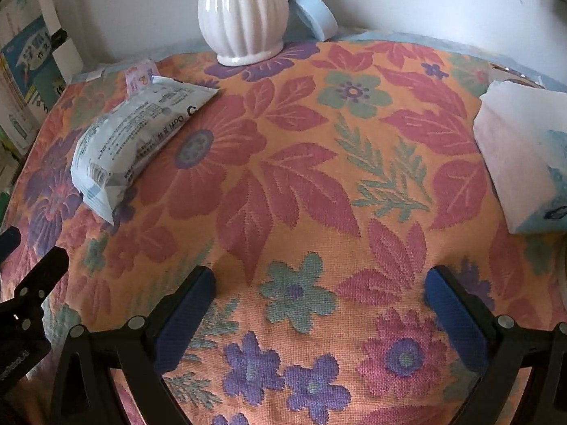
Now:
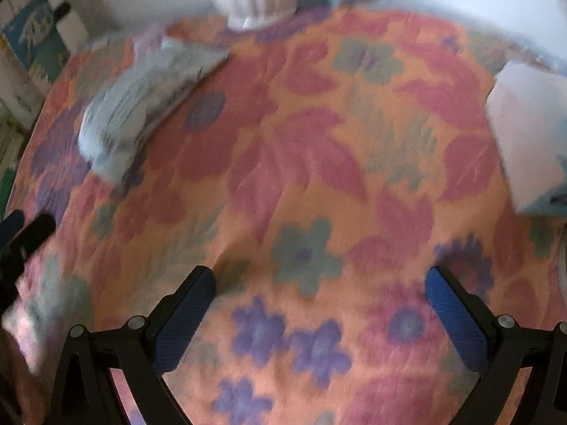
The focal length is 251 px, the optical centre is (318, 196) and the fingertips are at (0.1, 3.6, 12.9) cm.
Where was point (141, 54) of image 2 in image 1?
[133, 88]
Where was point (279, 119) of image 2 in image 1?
[267, 155]
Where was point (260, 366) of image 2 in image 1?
[254, 402]
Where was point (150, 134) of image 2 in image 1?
[140, 169]
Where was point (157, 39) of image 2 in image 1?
[149, 74]
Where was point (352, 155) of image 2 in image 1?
[341, 189]
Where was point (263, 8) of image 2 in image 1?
[251, 44]
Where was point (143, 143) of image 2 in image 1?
[133, 179]
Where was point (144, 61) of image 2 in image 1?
[136, 95]
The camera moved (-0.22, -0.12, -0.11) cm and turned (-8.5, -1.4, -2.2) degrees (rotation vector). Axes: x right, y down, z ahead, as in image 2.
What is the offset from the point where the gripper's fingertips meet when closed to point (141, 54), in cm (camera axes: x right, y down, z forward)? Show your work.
Same point in image 1: (133, 88)
Lens distortion: too large to triangulate
Depth by eye: about 16.8 cm
Right of the camera: about -17.2 cm
Down from the camera: about -13.9 cm
From the fingertips = (right, down, depth) - fingertips = (-17.2, -13.9, 16.8) - (0.1, 3.6, 12.9) = (-17.3, -17.5, 3.9) cm
Is that point where the fingertips would close? no
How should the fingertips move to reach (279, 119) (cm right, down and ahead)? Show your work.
Same point in image 1: (267, 155)
Lens distortion: small
Without the rotation = (267, 155) rotated by (8.5, 1.4, 2.2) degrees = (274, 114)
Disparity in x = 274 - 279 = -5 px, too small to triangulate
Depth by eye: about 14.5 cm
Right of the camera: about -2.4 cm
Down from the camera: about -4.7 cm
From the fingertips = (right, down, depth) - fingertips = (-2.4, -4.7, 14.5) - (0.1, 3.6, 12.9) = (-2.5, -8.3, 1.6) cm
Is that point where the fingertips would close? no
